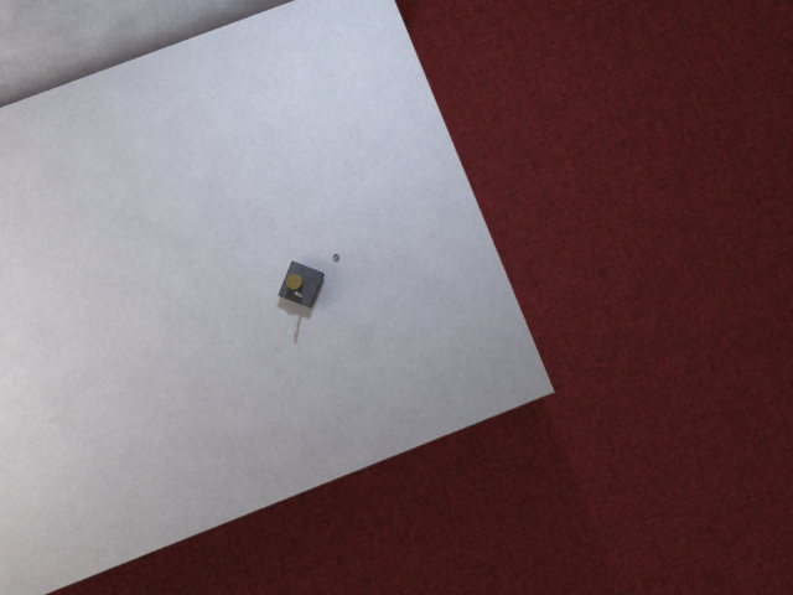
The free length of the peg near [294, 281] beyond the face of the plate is 25mm.
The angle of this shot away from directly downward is 5 deg.
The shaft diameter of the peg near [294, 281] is 25mm.
